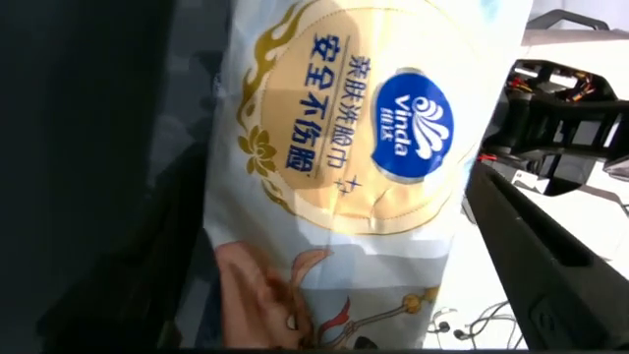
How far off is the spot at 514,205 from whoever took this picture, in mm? 102
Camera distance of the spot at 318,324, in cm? 8.9
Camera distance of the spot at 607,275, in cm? 8.0
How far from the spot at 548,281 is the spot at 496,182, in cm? 3.7
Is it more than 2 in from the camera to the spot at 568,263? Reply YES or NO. YES
